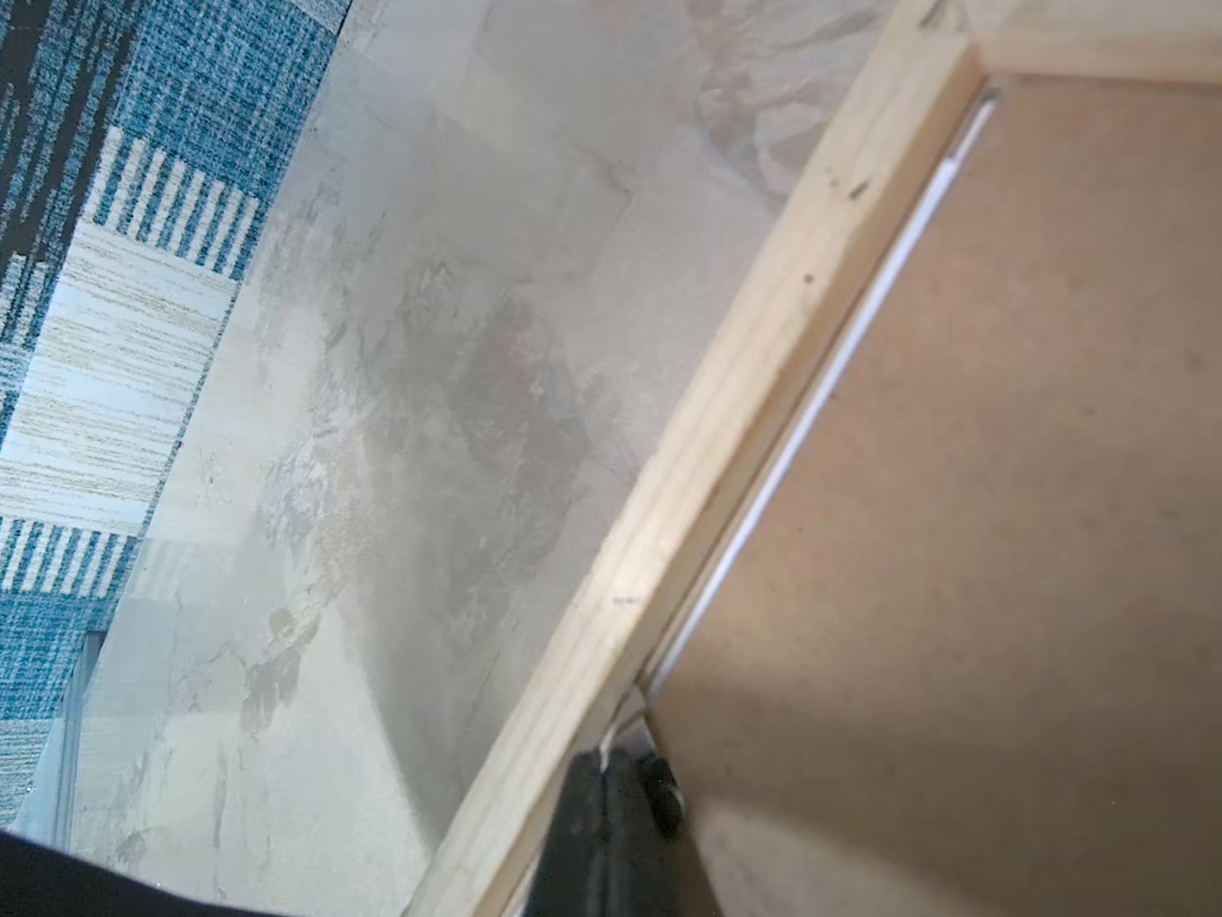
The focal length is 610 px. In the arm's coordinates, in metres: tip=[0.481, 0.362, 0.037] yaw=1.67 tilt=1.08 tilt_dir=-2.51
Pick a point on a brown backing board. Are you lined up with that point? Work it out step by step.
Brown backing board: pixel (1067, 703)
Spot straight below the gripper: (646, 787)
Error right in the picture ≈ 0.062 m
Error up in the picture ≈ 0.012 m
Picture right, in the arm's axes = (cos(yaw), sin(yaw)) = (cos(1.67), sin(1.67)) = (-0.099, 0.995)
Picture up, in the arm's axes = (-sin(yaw), cos(yaw)) = (-0.995, -0.099)
Move = error right × picture right + error up × picture up = 0.062 × (-0.099, 0.995) + 0.012 × (-0.995, -0.099) = (-0.018, 0.061) m
Target = tip + move = (0.481, 0.362) + (-0.018, 0.061) = (0.463, 0.423) m
Distance to move = √((-0.018)² + 0.061²) = 0.064 m
Lined up (within 0.02 m)? 0.064 ≥ 0.02, so no
